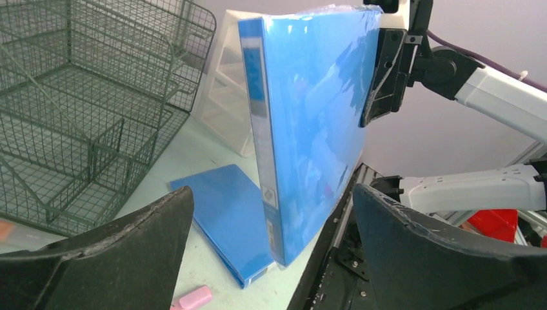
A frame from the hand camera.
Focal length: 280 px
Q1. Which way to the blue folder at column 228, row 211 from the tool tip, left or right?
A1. I'm going with left.

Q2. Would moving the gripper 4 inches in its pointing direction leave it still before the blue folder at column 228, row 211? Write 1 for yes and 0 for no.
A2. 1

